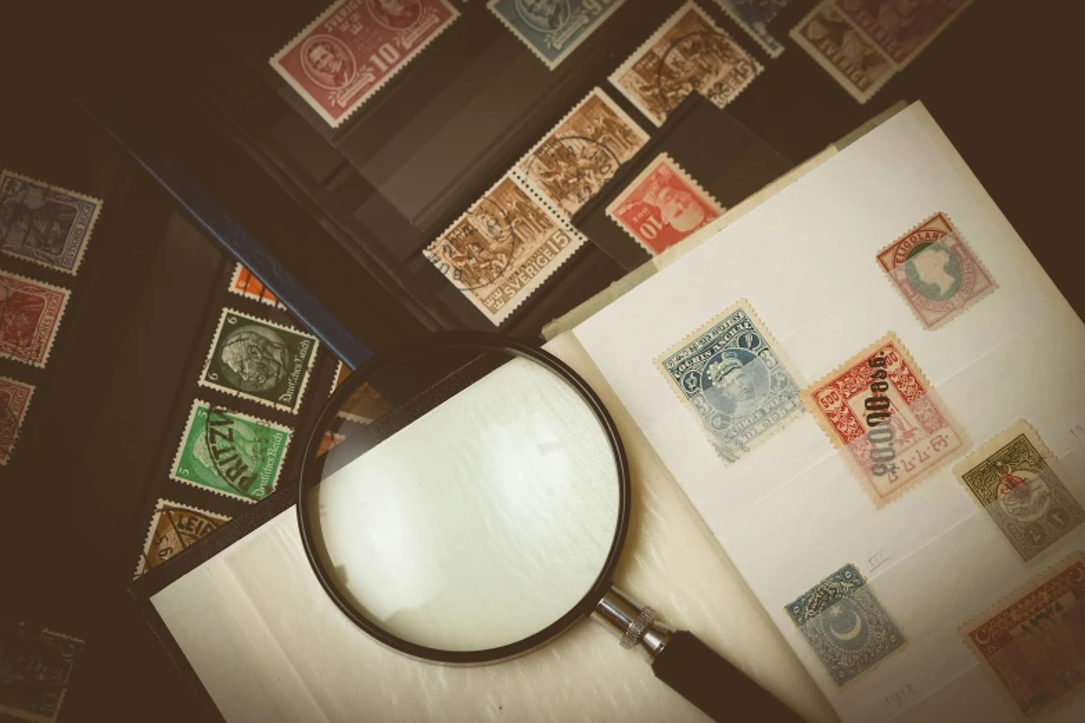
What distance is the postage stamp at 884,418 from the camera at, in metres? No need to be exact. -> 0.17 metres
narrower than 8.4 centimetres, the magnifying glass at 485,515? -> yes
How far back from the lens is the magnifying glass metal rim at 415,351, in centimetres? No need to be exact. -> 14 centimetres
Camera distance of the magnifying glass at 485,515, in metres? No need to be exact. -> 0.15 metres
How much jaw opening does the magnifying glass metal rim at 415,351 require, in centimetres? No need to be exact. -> 6 centimetres
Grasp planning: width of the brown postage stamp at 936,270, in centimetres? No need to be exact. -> 2 centimetres
